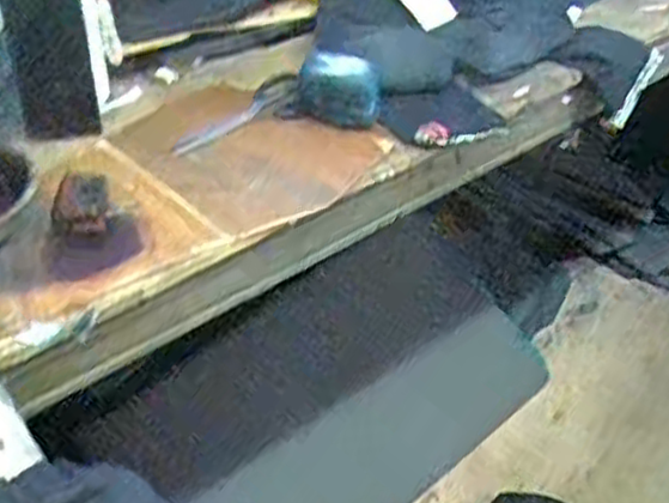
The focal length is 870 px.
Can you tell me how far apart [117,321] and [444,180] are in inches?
15.52

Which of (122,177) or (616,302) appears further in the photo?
(616,302)

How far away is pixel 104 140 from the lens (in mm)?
925

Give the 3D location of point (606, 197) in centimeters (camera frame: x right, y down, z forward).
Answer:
(62.7, -12.6, 199.7)

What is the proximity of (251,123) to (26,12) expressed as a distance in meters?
0.257

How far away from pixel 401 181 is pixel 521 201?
3.548 feet

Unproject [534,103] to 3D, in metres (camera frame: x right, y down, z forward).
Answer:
(0.239, -0.177, 1.037)

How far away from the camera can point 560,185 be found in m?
1.970

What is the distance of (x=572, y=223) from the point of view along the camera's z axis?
1.977 meters

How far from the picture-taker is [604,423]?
1.710 metres

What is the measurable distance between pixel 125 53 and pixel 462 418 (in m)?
1.049

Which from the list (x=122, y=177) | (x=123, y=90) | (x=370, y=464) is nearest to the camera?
(x=122, y=177)

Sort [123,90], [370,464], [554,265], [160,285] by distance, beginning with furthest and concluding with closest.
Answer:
[554,265]
[370,464]
[123,90]
[160,285]

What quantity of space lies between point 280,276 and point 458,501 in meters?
0.846

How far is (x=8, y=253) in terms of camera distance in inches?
31.01

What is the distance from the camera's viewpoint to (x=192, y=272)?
80.6 centimetres

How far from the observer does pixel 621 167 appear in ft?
6.746

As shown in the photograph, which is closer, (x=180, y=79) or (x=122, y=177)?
(x=122, y=177)

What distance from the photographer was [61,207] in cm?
81.2

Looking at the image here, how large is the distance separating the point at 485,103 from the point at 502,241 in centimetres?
93.2

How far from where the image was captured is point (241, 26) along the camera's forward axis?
1079 mm

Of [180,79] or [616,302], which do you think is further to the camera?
[616,302]

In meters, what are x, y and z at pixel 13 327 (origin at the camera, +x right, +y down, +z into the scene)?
(-0.270, 0.064, 0.736)
